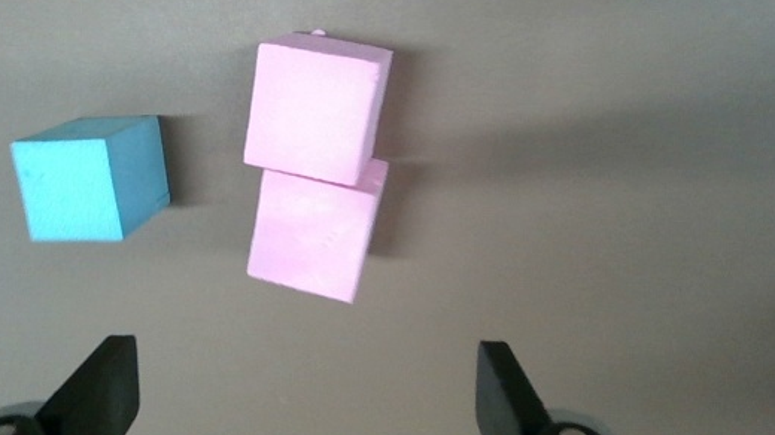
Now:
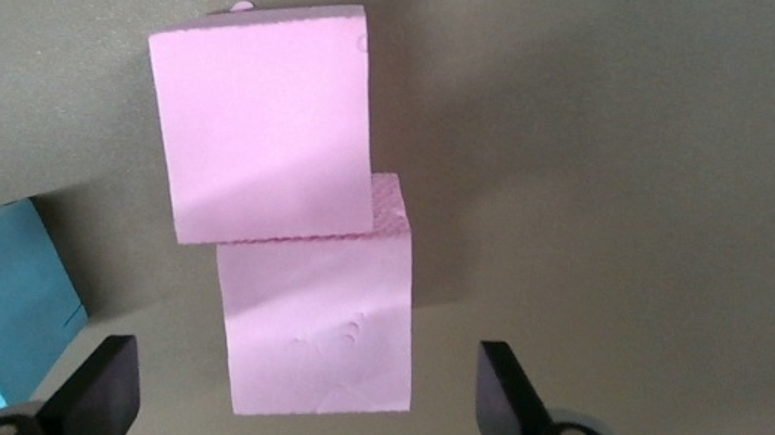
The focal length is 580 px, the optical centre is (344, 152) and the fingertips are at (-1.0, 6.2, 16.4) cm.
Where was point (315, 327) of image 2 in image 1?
[307, 233]
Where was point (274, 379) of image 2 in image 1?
[275, 258]
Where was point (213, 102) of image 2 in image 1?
[284, 88]
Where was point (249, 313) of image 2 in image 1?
[272, 215]
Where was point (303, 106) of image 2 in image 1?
[333, 104]
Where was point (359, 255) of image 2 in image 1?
[343, 198]
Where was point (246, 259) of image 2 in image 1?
[279, 183]
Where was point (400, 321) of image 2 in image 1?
[357, 244]
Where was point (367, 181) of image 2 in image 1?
[361, 156]
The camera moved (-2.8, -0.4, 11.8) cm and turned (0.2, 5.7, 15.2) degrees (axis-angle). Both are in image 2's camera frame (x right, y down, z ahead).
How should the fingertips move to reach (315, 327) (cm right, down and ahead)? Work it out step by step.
Same point in image 1: (307, 233)
Lens distortion: small
With the camera's turn undone = (307, 233) rotated by (-0.2, -5.7, -15.2) degrees = (272, 250)
Shift in y = 250 - 327 = -77 px
Pixels from centre = 250 - 152 = 98 px
Depth = (focal length * move down - pixels from centre * move ahead) / shift = (580 * (-0.4) - 98 * 11.8) / (-77) = (-232 - 1156.4) / (-77) = -1388.4 / (-77) = 18.0 cm
Right of the camera = (x - centre x) * depth / focal length = (315 - 344) * 18.0 / 580 = -0.9 cm
Down from the camera = (y - centre y) * depth / focal length = (327 - 152) * 18.0 / 580 = 5.4 cm
Offset = (right, down, depth) - fingertips = (-0.9, 5.4, 18.0) - (-1.0, 6.2, 16.4) = (0.1, -0.8, 1.6) cm
Between the fingers? no
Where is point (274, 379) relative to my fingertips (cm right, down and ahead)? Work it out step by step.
Same point in image 1: (275, 258)
Lens distortion: small
With the camera's turn undone = (275, 258) rotated by (-0.2, -5.7, -15.2) degrees = (247, 284)
Shift in y = 284 - 379 = -95 px
Pixels from centre = 284 - 152 = 132 px
Depth = (focal length * move down - pixels from centre * move ahead) / shift = (580 * (-0.4) - 132 * 11.8) / (-95) = (-232 - 1557.6) / (-95) = -1789.6 / (-95) = 18.8 cm
Right of the camera = (x - centre x) * depth / focal length = (274 - 344) * 18.8 / 580 = -2.3 cm
Down from the camera = (y - centre y) * depth / focal length = (379 - 152) * 18.8 / 580 = 7.4 cm
Offset = (right, down, depth) - fingertips = (-2.3, 7.4, 18.8) - (-1.0, 6.2, 16.4) = (-1.3, 1.2, 2.4) cm
Between the fingers? no
